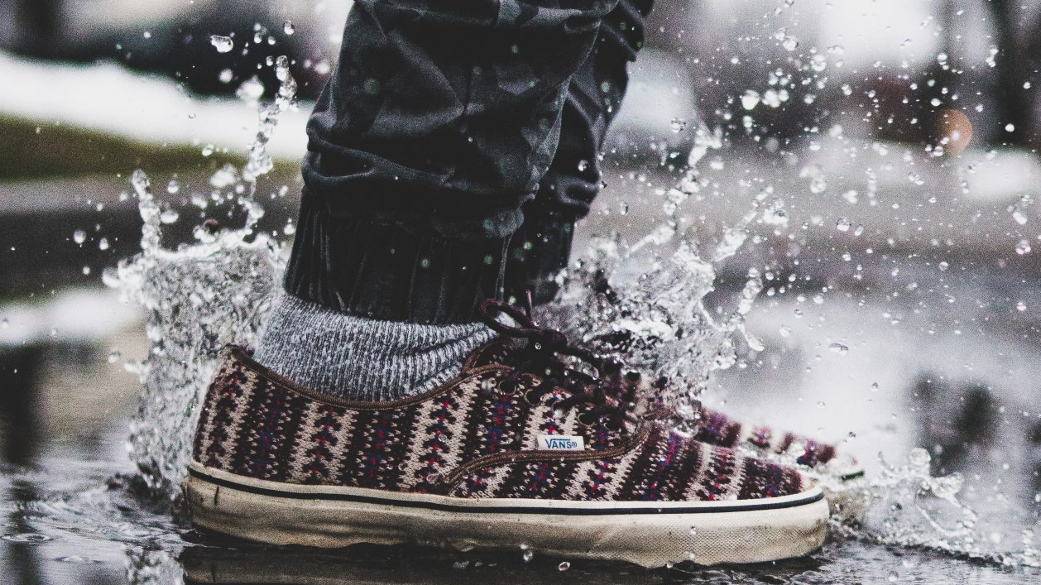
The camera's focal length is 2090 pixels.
The patterned sneaker at (494, 465) is how far from the camera?
94.3 centimetres
What's the distance from my viewpoint to the elastic pant cuff at (390, 266)?
94.0 centimetres
How far off is the gray sock at (364, 351) from whoever took this picture?
94.6 centimetres
Along the viewing direction, how far away is the white rubber sole at (504, 520)?
93.9 centimetres
How far into the scene is the spot at pixel (277, 379), counting from the camera?
96.2 centimetres
Compute the depth of the spot at pixel (486, 388) in camera coordinates.
95.8 centimetres
The white rubber sole at (504, 520) to the gray sock at (364, 351), how far?
9.9 centimetres
